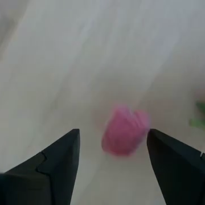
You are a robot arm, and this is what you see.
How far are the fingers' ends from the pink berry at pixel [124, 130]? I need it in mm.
11 millimetres
